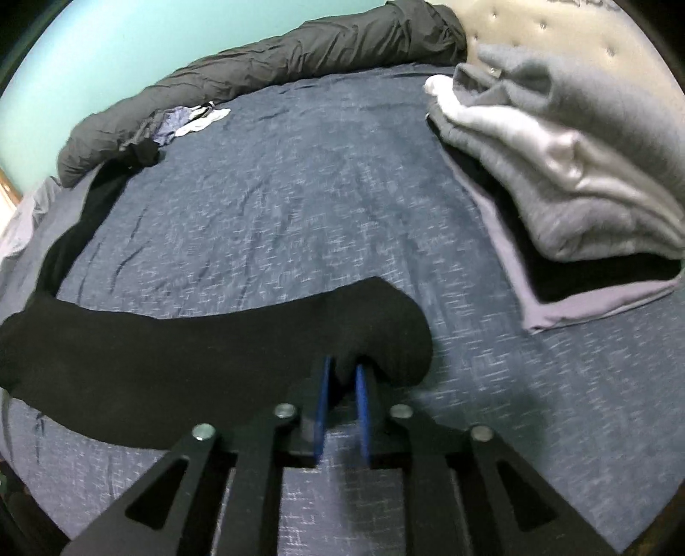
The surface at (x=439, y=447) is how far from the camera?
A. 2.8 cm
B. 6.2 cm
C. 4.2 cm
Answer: B
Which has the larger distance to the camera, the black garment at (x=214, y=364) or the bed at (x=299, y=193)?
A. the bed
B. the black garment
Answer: A
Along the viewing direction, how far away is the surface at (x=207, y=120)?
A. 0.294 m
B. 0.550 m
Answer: B
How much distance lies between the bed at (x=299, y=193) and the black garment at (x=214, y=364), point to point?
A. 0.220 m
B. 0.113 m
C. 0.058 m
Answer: A
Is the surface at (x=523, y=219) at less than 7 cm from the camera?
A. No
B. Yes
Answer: A
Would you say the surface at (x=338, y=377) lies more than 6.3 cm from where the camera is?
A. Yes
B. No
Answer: A
